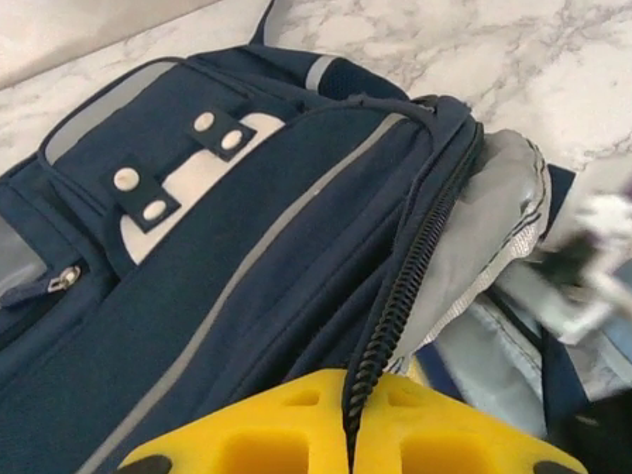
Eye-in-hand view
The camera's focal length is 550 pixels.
Check whether the distance from the camera to the surface at (411, 75) exceeds 330mm.
[A] No
[B] Yes
Answer:
[B]
I need to know which is nearer the camera, the surface at (484, 450) or the surface at (236, 100).
[A] the surface at (484, 450)
[B] the surface at (236, 100)
Answer:
[A]
Estimate the camera's range to the surface at (230, 92).
[A] 380mm
[B] 637mm
Answer:
[A]
How far apart, point to point, are the surface at (581, 14) and the surface at (343, 454)?
[A] 579mm
[B] 295mm
Answer:
[A]
Which is farther from the spot the photo was taken from, the surface at (581, 14) or the surface at (343, 454)?
[A] the surface at (343, 454)
[B] the surface at (581, 14)
Answer:
[B]
